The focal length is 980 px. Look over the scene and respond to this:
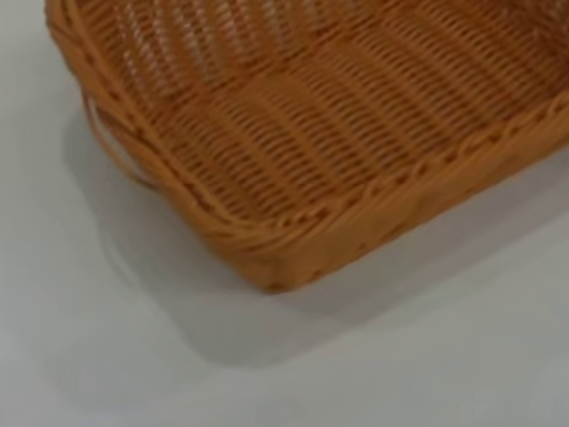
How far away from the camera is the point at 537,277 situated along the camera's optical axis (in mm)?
464

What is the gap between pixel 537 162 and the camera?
504 mm

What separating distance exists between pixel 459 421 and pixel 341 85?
0.194 metres

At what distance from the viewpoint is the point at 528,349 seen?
443 millimetres

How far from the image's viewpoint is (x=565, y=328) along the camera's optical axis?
447mm

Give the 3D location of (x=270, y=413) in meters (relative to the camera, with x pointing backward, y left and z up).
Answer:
(-0.419, 0.006, -0.086)

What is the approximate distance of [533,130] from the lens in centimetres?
41.8

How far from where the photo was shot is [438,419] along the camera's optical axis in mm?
418

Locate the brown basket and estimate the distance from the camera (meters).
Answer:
(395,69), 0.528 meters

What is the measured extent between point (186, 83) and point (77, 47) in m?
0.089

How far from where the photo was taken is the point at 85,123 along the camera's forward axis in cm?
52.2

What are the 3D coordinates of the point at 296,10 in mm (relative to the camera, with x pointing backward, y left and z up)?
(-528, -7, 108)

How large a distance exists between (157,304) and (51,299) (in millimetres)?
48

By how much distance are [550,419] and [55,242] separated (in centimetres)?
24.5

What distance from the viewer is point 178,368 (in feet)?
1.419
